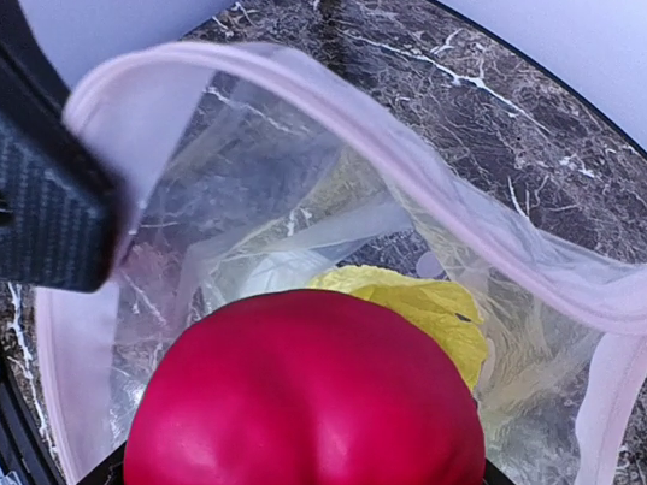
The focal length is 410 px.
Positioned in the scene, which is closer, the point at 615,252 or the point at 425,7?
the point at 615,252

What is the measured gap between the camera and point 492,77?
1.434 ft

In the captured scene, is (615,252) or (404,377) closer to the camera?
(404,377)

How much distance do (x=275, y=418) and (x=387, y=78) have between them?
1.472 ft

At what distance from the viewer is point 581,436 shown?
11.18 inches

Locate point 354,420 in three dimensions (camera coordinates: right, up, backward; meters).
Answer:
(0.005, -0.028, -0.061)

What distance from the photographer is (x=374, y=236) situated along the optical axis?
365 mm

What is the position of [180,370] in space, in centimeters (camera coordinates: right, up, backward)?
(-2.5, -2.3, -6.7)

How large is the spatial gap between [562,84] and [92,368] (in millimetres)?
542

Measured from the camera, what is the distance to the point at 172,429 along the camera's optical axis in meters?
0.060

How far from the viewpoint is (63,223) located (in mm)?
45

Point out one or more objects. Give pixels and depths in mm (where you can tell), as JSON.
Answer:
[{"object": "apple", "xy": [304, 423], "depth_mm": 61}, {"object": "cabbage", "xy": [427, 312]}]

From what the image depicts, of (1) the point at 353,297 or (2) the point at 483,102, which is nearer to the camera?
(1) the point at 353,297

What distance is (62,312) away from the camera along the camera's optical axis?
2.44 inches

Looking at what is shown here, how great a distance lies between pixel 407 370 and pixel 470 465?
0.077ft

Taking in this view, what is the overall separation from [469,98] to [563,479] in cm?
39.5

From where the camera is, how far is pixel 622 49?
0.346 m

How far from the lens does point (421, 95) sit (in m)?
0.432
